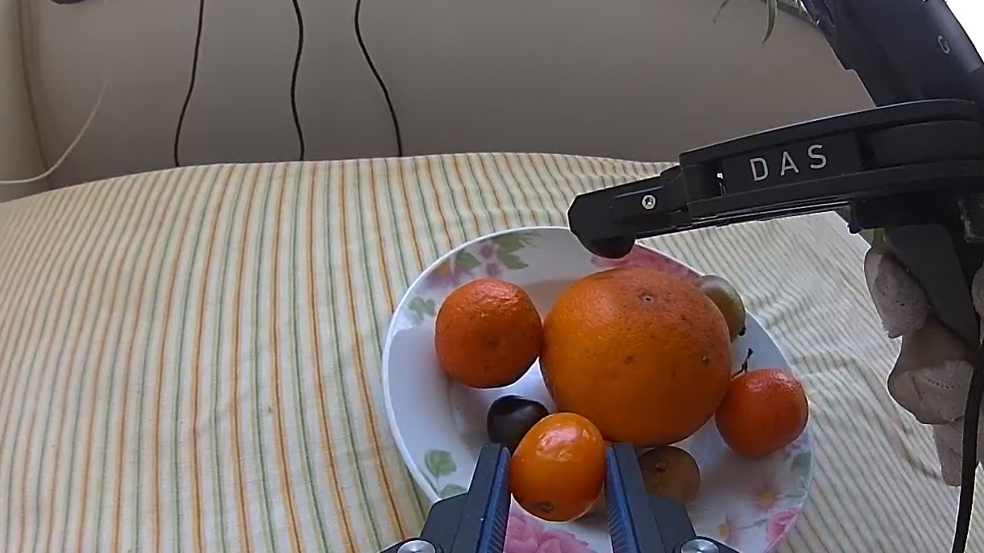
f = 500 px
Give me the width of the small orange fruit at [488, 323], please. A rough figure will do.
=> 4cm
Measure how far the striped bedcover at [153, 422] and the large orange at [637, 356] are from each other. A rough figure will do.
=> 19cm
